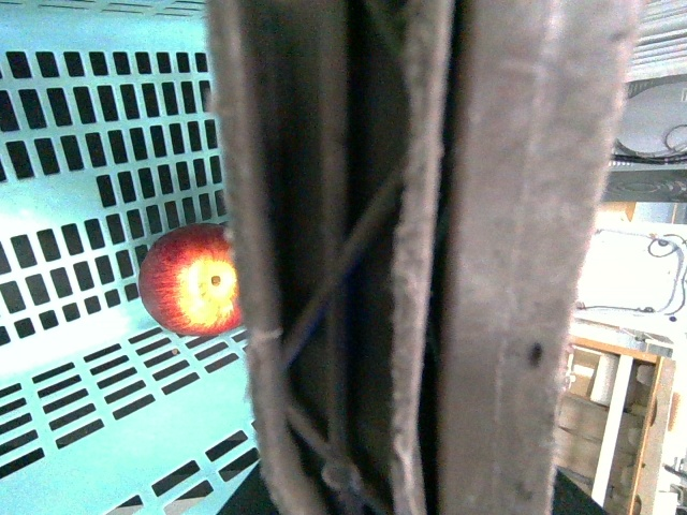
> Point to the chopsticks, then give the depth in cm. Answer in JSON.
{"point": null, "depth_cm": null}
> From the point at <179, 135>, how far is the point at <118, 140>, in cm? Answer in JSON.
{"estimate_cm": 3.9}
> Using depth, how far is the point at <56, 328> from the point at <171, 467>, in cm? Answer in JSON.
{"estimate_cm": 12.7}
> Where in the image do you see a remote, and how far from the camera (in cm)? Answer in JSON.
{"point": null, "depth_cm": null}
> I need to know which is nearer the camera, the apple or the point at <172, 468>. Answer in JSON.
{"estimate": "point at <172, 468>"}
